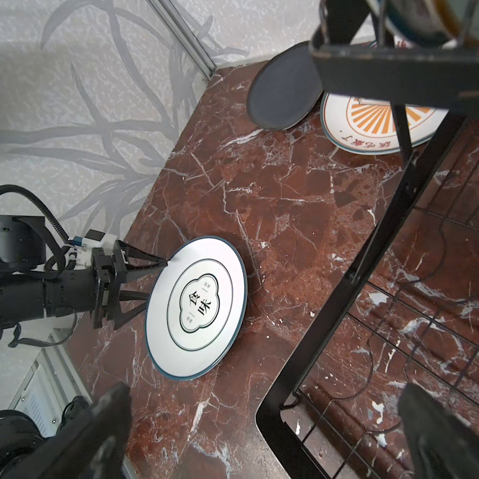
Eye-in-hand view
is the white dark-rimmed plate at (196, 308) on the gripper's right side Answer: no
What forward distance along the gripper's axis separates the fingertips from the white dark-rimmed plate at (196, 308)? Answer: 26.9 centimeters
